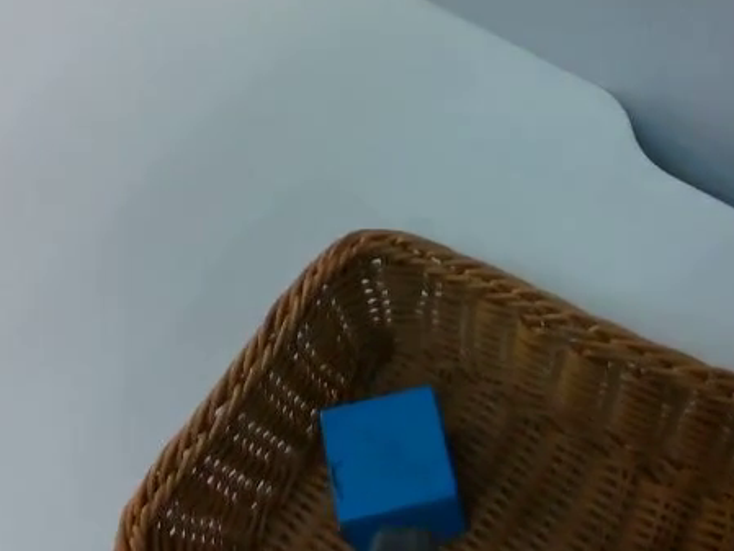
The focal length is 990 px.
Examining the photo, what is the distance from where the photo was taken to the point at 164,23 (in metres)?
0.637

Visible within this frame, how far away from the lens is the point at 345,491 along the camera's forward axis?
1.283 ft

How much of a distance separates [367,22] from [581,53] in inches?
5.39

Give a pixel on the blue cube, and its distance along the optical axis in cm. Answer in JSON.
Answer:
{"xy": [389, 461], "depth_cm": 39.4}

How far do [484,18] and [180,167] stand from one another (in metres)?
0.195

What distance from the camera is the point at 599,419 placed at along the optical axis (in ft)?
1.404

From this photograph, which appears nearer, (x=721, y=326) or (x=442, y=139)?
(x=721, y=326)

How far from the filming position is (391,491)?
38.8 cm

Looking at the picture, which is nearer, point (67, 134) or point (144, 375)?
point (144, 375)

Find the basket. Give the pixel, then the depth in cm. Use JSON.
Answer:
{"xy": [226, 404], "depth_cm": 41.7}

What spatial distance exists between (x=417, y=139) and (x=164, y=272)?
0.514 feet

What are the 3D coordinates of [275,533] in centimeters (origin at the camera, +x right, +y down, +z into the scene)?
(-4.0, 11.4, 43.8)

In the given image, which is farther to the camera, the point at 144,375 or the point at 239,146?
the point at 239,146

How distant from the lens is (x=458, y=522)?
0.412 metres

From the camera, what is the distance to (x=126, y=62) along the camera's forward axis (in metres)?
0.624

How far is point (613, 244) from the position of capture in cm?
50.2

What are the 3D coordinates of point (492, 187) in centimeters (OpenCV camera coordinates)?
(6.7, -4.7, 53.3)

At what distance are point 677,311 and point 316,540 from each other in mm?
203

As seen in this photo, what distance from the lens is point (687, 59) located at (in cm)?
49.3
